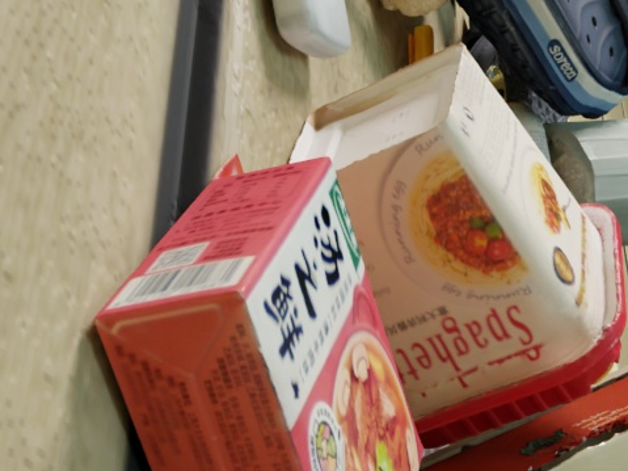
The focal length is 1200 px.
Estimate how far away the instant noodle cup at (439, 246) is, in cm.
48.8
